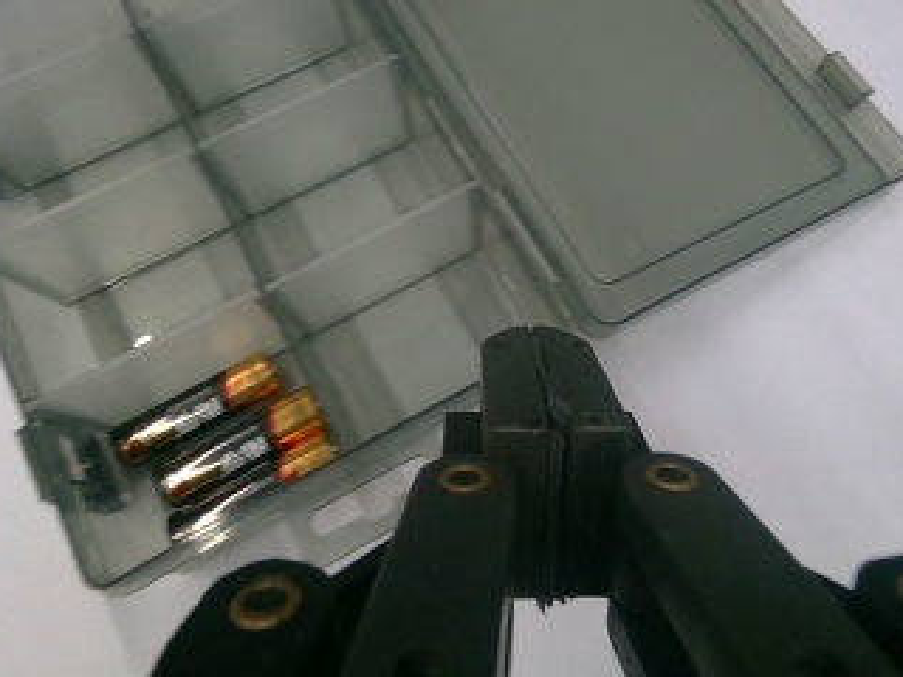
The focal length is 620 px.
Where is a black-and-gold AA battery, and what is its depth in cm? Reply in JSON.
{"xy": [241, 385], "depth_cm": 17.6}
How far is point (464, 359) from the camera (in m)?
0.194
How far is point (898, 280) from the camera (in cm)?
20.2
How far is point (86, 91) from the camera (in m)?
0.191
